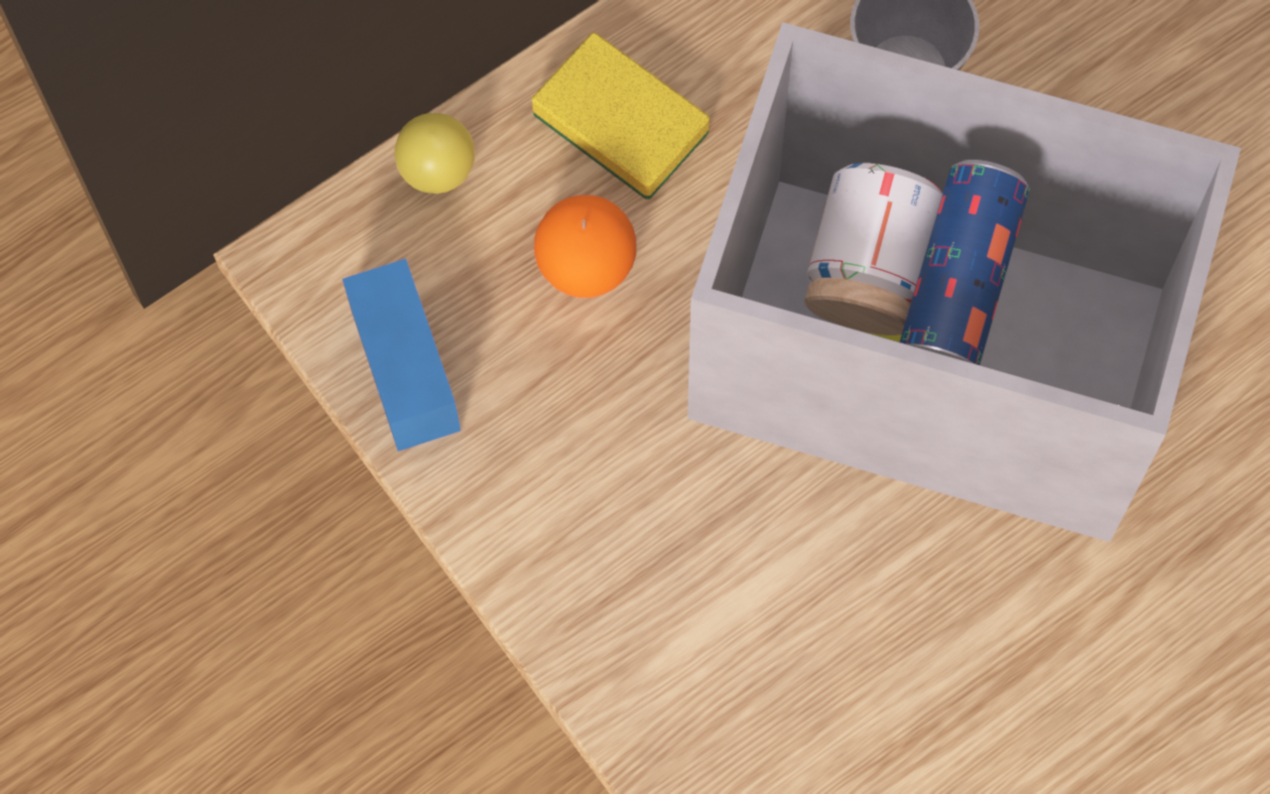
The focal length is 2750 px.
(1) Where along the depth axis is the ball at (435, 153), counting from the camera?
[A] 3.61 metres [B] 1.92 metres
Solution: B
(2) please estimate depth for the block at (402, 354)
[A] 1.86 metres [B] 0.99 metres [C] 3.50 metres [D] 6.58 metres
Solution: A
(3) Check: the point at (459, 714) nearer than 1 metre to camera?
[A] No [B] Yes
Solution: A
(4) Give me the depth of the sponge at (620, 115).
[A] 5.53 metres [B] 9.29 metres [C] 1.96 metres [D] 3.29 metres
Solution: C
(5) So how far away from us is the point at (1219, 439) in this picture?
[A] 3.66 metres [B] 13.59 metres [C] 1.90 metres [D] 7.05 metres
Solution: C
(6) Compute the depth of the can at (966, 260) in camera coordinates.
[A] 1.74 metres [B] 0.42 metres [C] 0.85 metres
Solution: A
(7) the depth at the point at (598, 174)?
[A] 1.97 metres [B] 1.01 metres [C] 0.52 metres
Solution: A
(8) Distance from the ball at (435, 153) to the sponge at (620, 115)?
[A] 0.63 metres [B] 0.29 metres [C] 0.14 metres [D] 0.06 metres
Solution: C
